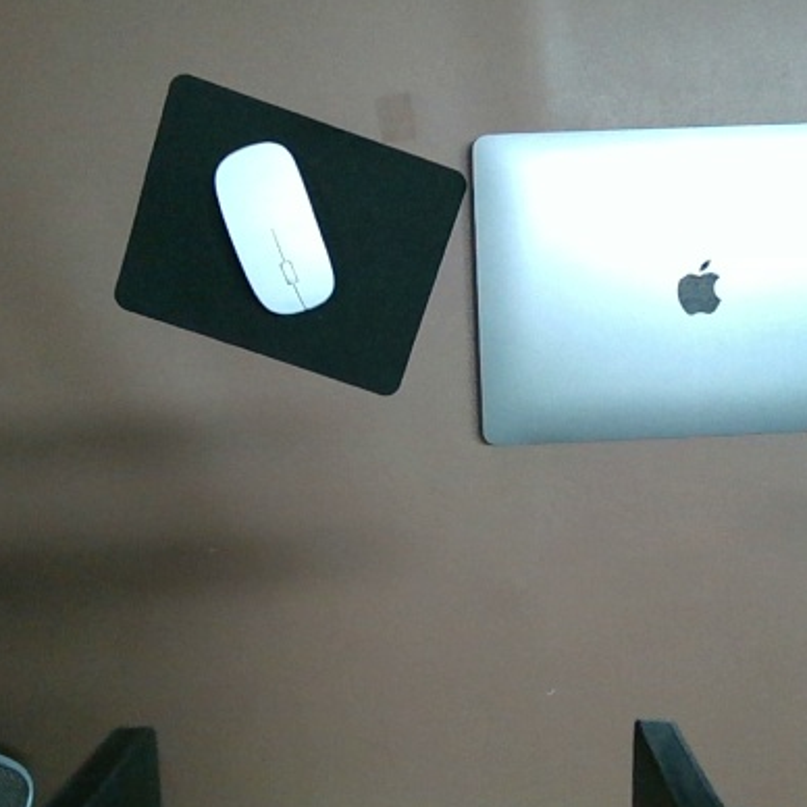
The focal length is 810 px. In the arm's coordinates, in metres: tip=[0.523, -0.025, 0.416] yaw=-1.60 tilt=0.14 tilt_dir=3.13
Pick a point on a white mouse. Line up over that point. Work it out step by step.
White mouse: at (277, 261)
Going straight down, the gripper lands at: (434, 394)
Offset right in the picture: about -0.102 m
Offset up in the picture: about 0.095 m
Picture right, in the arm's axes = (cos(yaw), sin(yaw)) = (cos(-1.60), sin(-1.60)) = (-0.029, -1.000)
Picture up, in the arm's axes = (-sin(yaw), cos(yaw)) = (1.000, -0.029)
Move = offset right * picture right + offset up * picture up = -0.102 * (-0.029, -1.000) + 0.095 * (1.000, -0.029) = (0.098, 0.099) m
New position = tip + move = (0.523, -0.025) + (0.098, 0.099) = (0.621, 0.074) m
Distance to move = sqrt(0.098^2 + 0.099^2) = 0.139 m
Lined up already (within 0.02 m)? 0.139 >= 0.02, so no
